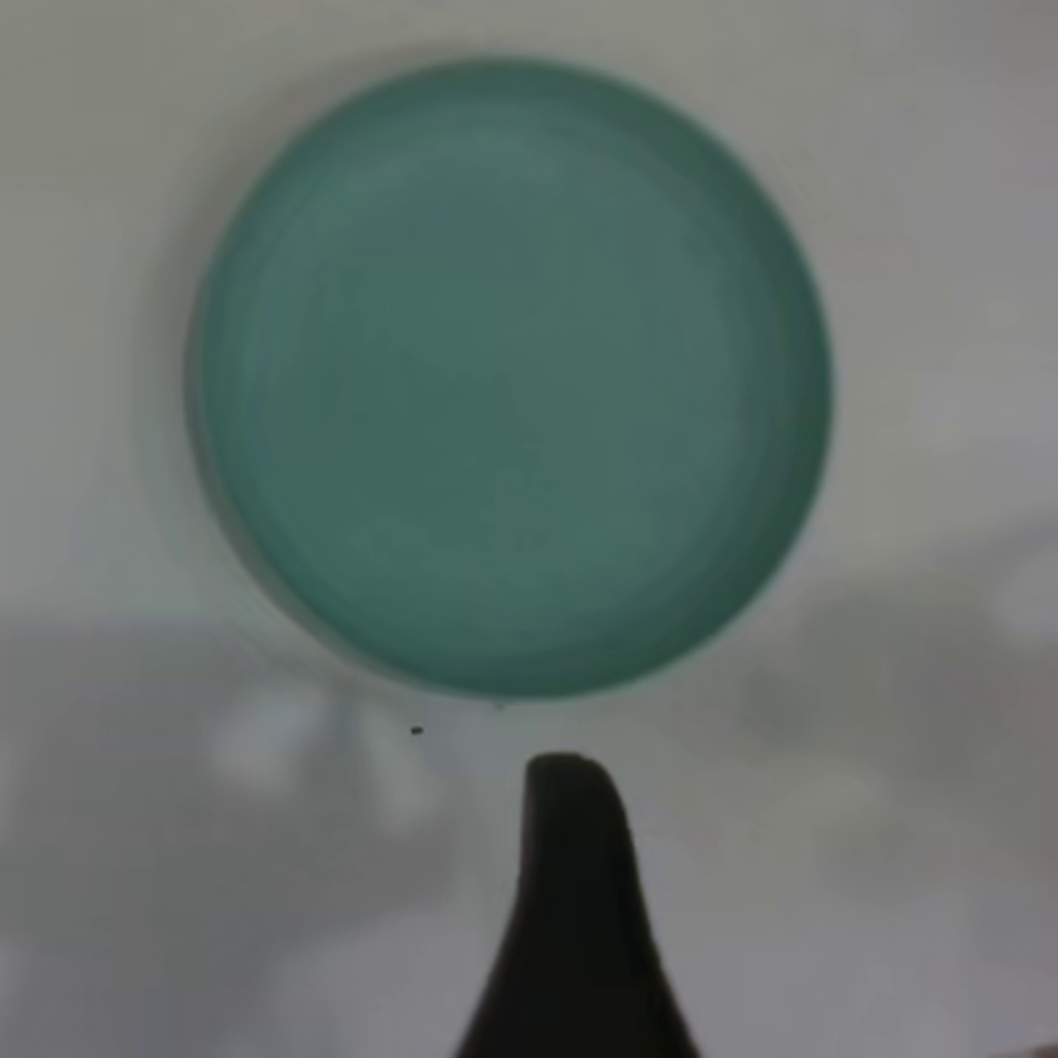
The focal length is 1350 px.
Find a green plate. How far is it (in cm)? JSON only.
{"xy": [512, 384], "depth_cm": 43.4}
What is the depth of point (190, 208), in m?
0.426
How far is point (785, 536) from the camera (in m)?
0.429
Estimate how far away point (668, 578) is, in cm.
43.3
